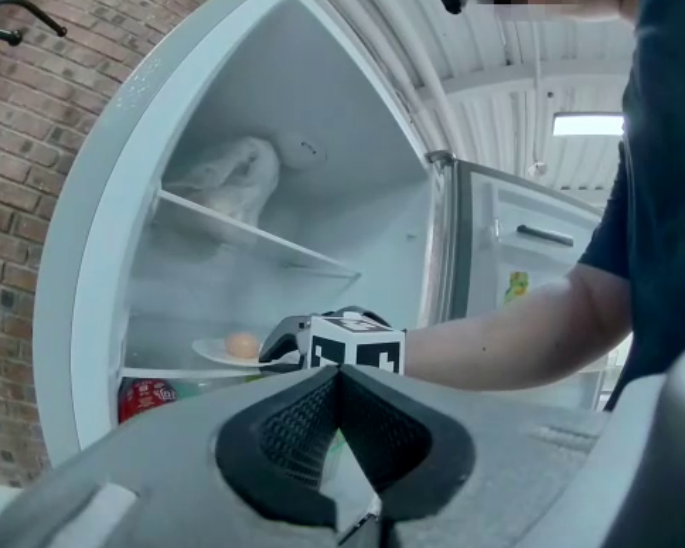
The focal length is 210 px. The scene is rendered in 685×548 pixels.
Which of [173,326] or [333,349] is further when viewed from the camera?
[173,326]

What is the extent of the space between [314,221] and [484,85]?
67.39 inches

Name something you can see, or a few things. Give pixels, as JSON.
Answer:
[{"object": "plate", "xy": [217, 357]}]

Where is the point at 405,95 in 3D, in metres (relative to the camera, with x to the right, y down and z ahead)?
(0.446, -1.265, 1.201)

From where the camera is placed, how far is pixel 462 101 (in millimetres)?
1242

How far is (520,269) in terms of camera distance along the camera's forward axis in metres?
0.312

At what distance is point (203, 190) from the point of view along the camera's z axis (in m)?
0.332

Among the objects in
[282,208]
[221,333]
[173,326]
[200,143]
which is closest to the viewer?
[200,143]

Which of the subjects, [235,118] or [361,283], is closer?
[235,118]

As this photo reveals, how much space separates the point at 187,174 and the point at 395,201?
442mm

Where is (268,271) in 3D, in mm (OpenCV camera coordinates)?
(-219, -7, 612)

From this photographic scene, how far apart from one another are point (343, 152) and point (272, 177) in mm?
149

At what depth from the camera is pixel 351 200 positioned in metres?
0.546

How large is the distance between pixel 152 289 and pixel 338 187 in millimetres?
500

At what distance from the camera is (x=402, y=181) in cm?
44.6

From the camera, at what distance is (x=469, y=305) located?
0.344 m

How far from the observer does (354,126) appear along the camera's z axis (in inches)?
12.48

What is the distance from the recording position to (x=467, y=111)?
1.463 meters
